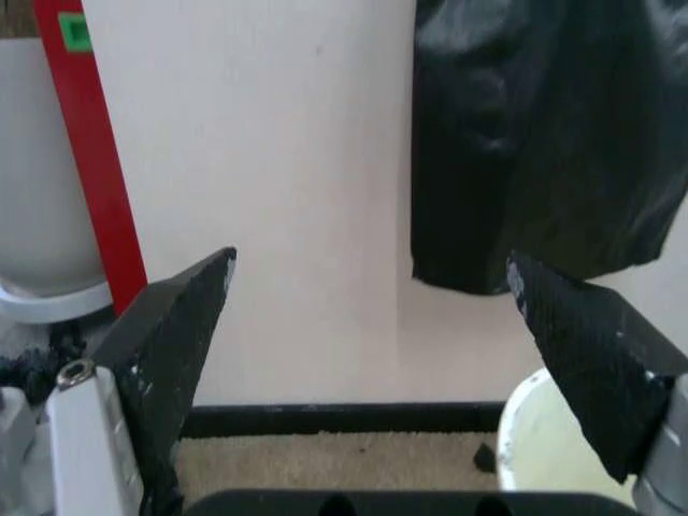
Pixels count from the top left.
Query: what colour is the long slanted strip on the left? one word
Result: red
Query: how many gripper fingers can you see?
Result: two of them
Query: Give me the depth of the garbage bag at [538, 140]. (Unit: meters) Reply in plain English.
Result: The photo places the garbage bag at [538, 140] at a depth of 0.335 m.
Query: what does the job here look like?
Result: maybe putting a bag in a bin
